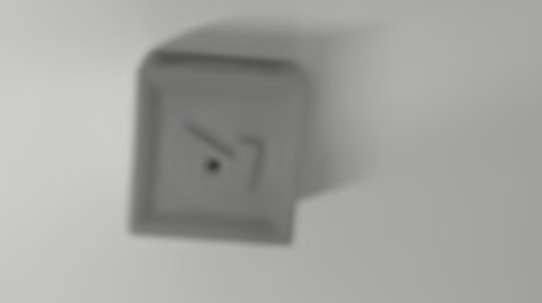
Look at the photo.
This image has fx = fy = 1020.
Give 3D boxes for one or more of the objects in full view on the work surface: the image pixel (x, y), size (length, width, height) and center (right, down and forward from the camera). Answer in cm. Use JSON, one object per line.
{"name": "gray square block", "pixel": [219, 154], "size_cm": [5.5, 5.3, 5.2], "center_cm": [-1.8, -0.4, 35.1]}

